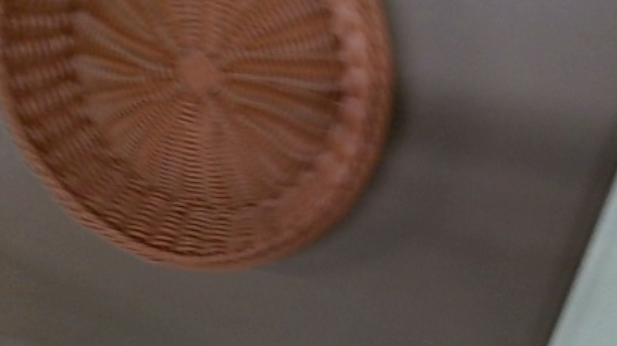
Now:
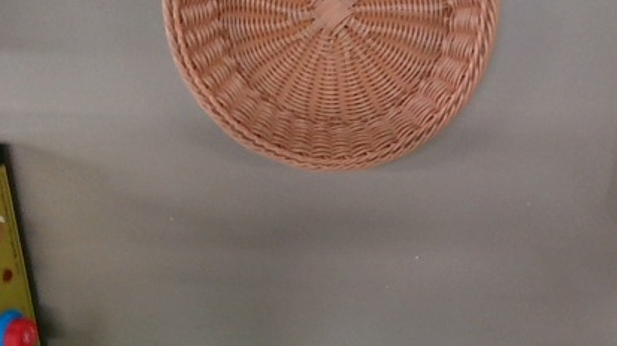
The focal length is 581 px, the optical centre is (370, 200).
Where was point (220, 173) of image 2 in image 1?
[71, 233]
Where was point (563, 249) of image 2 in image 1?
out of view
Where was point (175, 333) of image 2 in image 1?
out of view
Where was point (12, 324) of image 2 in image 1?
out of view
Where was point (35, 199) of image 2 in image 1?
out of view
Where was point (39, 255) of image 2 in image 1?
out of view
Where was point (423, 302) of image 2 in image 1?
out of view
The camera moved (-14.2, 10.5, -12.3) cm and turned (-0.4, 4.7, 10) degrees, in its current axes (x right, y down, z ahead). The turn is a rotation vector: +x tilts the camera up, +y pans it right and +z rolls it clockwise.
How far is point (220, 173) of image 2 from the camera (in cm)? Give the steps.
In image 1: (71, 233)
Lens distortion: small
With the camera's turn undone = (71, 233) rotated by (0.4, -4.7, -10) degrees = (19, 288)
Shift in x = 19 - 220 = -201 px
Pixels from centre = 19 - 370 = -351 px
Depth = (focal length * move right - pixels from centre * move ahead) / shift = (581 * (-14.2) - (-351) * (-12.3)) / (-201) = (-8250.2 - 4317.3) / (-201) = -12567.5 / (-201) = 62.5 cm
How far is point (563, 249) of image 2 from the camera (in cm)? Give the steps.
In image 1: out of view, so can't triangulate
Depth: about 63.3 cm
